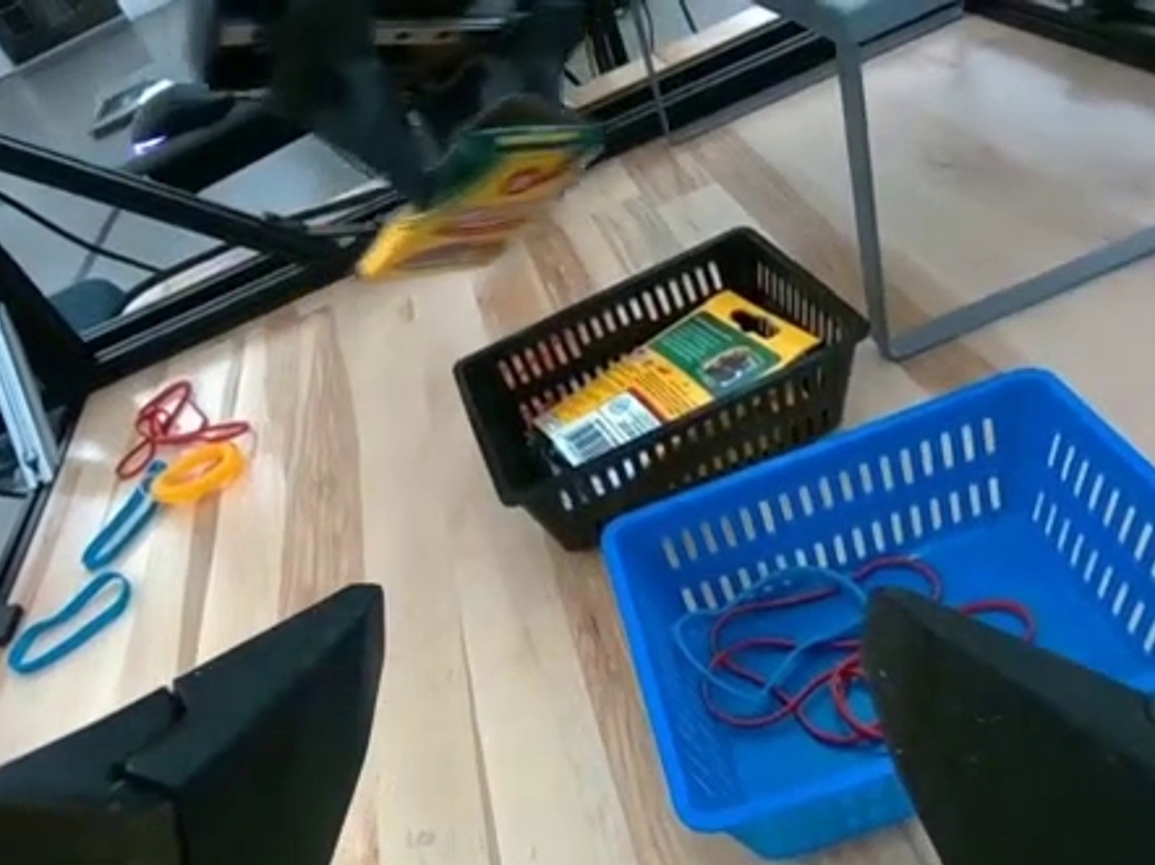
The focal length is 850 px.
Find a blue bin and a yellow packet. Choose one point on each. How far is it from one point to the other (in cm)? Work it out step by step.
Blue bin: pixel (994, 484), depth: about 29.1 cm
Yellow packet: pixel (732, 341), depth: about 37.7 cm
Gap in the image plane: about 9.5 cm
Depth gap = 37.7 - 29.1 = 8.6 cm
Distance = sqrt(gap in the image plane^2 + depth gap^2) = sqrt(9.5^2 + 8.6^2) = 12.8 cm
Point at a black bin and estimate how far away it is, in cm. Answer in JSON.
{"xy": [518, 377], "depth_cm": 40.8}
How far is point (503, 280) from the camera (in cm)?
56.0
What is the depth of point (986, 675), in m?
0.080
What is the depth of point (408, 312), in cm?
57.6
